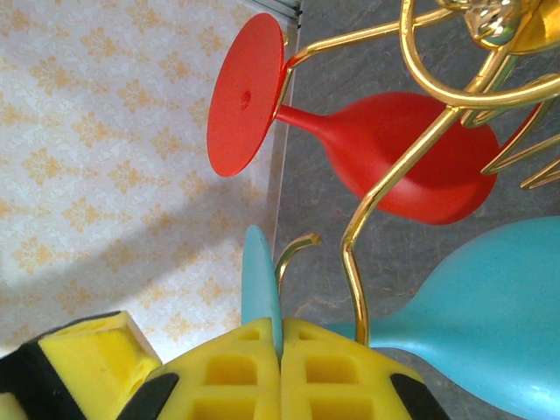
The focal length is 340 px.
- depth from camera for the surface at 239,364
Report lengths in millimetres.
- 71 millimetres.
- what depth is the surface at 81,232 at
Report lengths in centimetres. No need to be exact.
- 57 centimetres.
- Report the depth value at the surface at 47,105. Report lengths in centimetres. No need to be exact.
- 53 centimetres.
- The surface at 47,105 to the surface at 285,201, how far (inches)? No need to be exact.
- 17 inches.
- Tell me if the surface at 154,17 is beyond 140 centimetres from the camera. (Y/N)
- N.
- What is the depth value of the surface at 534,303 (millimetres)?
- 105 millimetres.
